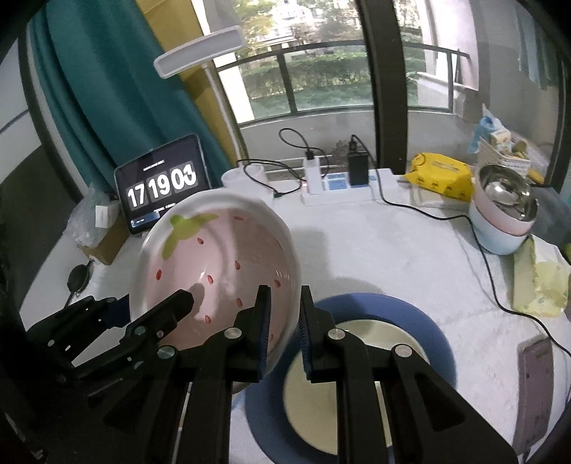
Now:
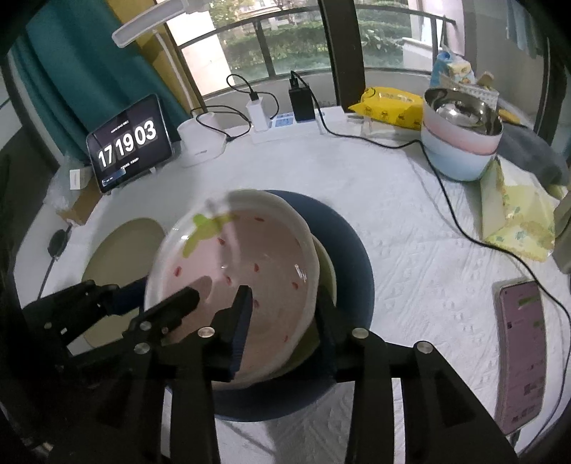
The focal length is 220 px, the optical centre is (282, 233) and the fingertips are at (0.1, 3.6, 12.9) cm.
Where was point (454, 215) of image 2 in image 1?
[494, 289]
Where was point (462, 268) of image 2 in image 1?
[497, 336]
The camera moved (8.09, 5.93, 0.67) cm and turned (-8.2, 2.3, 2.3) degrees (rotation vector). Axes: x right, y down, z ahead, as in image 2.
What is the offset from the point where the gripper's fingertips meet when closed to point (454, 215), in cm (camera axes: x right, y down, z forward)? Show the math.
Same point in image 1: (494, 289)
Lens distortion: too large to triangulate
Depth ≈ 19.0 cm
Right of the camera ≈ 19.3 cm
Down from the camera ≈ -2.0 cm
From the fingertips = (right, down, depth) - fingertips = (19.3, -2.0, 19.0) - (0.1, 3.6, 12.9) = (19.2, -5.6, 6.1) cm
Between the fingers? no
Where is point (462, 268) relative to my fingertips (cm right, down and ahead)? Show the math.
Same point in image 1: (497, 336)
Lens distortion: too large to triangulate
Depth ≈ 16.9 cm
Right of the camera ≈ 18.7 cm
Down from the camera ≈ 3.7 cm
From the fingertips = (right, down, depth) - fingertips = (18.7, 3.7, 16.9) - (0.1, 3.6, 12.9) = (18.6, 0.1, 4.0) cm
Between the fingers? no
